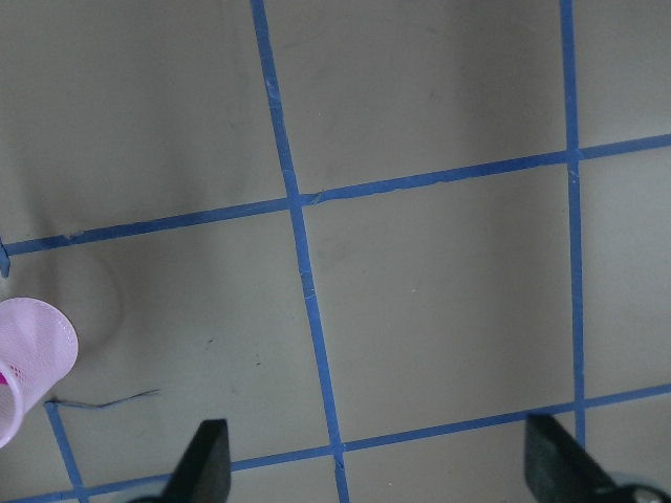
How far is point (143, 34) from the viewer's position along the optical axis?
369 mm

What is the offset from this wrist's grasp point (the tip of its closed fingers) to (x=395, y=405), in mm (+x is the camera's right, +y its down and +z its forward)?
(43, 87, 299)

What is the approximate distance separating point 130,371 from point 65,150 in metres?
0.196

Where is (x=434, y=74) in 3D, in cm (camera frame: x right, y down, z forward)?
(7.7, -14.1, 38.9)

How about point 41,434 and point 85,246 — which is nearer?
point 85,246

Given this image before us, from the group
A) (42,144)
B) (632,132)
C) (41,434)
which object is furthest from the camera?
(41,434)

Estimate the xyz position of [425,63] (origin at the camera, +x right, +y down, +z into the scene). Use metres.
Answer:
(0.069, -0.149, 0.387)

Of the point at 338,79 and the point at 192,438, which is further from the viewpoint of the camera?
the point at 192,438

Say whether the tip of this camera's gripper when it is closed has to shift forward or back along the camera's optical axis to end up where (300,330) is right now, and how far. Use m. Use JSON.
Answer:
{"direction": "forward", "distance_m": 0.275}

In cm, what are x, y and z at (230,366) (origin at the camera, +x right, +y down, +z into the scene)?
(-9.7, 10.3, 43.9)

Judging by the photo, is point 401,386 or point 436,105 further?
point 401,386

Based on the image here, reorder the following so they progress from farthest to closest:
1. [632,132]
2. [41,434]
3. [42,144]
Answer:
[41,434], [632,132], [42,144]

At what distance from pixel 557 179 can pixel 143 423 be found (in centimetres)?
42.8

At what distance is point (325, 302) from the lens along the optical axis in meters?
0.430

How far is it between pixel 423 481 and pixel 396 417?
78 mm

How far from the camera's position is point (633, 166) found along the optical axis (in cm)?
41.7

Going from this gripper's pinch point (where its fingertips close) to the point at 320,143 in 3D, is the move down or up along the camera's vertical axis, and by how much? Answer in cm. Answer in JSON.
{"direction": "up", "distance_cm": 14.6}

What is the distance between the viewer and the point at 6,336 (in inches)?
13.95

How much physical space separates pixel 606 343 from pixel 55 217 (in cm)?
50.0

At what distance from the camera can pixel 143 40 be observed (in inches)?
14.55

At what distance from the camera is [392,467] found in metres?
0.475

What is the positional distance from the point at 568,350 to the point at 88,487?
1.546 ft

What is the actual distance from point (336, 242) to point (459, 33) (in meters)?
0.194

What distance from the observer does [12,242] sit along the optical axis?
1.311 ft

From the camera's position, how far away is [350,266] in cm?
42.4

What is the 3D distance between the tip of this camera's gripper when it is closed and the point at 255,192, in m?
0.277

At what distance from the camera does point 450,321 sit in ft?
1.450
